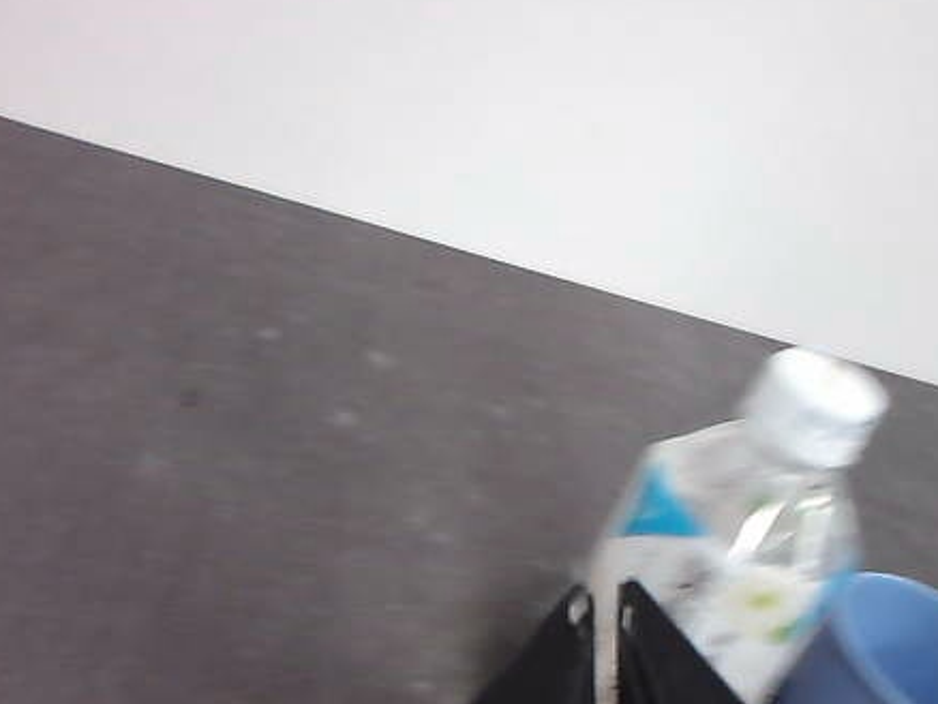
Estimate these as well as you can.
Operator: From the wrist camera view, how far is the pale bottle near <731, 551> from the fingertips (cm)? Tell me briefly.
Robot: It's 13.1 cm.
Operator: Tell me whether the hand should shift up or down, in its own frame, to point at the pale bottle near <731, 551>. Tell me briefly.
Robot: Move down.
